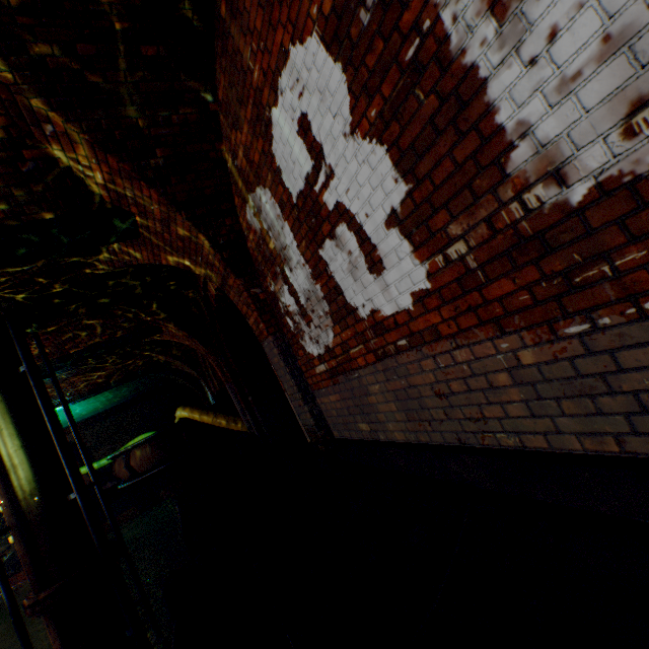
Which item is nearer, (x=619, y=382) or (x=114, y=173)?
(x=619, y=382)

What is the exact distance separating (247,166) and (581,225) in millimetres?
3068

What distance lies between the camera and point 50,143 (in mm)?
3033

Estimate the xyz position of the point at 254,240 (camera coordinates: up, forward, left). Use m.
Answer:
(1.03, 4.00, 0.87)

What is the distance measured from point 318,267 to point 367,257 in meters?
0.71

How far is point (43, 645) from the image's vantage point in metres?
14.6

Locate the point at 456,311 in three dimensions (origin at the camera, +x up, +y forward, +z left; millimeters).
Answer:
(73, 1864, -760)

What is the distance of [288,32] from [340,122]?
739mm

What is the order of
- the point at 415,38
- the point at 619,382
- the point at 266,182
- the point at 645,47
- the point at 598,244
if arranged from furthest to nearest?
1. the point at 266,182
2. the point at 415,38
3. the point at 619,382
4. the point at 598,244
5. the point at 645,47

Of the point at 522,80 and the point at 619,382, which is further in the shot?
the point at 619,382

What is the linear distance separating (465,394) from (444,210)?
1.13 meters

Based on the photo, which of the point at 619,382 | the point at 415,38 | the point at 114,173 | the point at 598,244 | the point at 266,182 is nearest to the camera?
the point at 598,244

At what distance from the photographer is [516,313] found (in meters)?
1.57

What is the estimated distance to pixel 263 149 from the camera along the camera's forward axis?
3.00 meters

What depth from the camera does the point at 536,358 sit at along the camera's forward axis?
157cm

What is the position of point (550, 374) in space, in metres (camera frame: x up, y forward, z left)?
(-0.24, 1.55, -1.08)

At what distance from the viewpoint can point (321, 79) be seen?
81.3 inches

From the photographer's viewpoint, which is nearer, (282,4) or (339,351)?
(282,4)

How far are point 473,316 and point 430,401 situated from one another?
820 mm

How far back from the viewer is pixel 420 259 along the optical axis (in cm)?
194

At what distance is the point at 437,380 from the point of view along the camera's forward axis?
2.21 m

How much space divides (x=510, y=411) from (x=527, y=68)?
1.58m

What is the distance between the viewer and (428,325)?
209 cm
